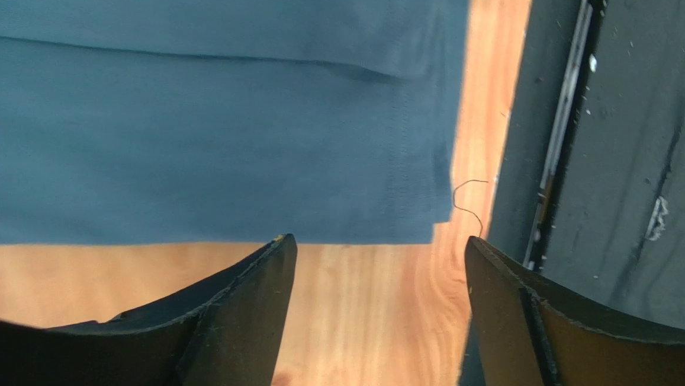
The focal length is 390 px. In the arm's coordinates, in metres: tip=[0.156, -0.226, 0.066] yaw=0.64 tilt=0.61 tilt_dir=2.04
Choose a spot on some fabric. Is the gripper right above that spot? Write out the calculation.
Fabric: at (183, 96)
Spot straight below the gripper: (368, 204)
Gap right in the image ~ -0.087 m
Gap up in the image ~ 0.056 m
Image right, in the arm's axes = (cos(yaw), sin(yaw)) = (cos(0.64), sin(0.64)) = (0.802, 0.597)
Image up, in the arm's axes = (-sin(yaw), cos(yaw)) = (-0.597, 0.802)
Move = gap right * image right + gap up * image up = -0.087 * (0.802, 0.597) + 0.056 * (-0.597, 0.802) = (-0.103, -0.007) m
Goal = tip + move = (0.156, -0.226) + (-0.103, -0.007) = (0.053, -0.233) m
Distance to move = sqrt((-0.103)**2 + (-0.007)**2) = 0.103 m
Lined up (within 0.02 m)? 0.103 >= 0.02, so no
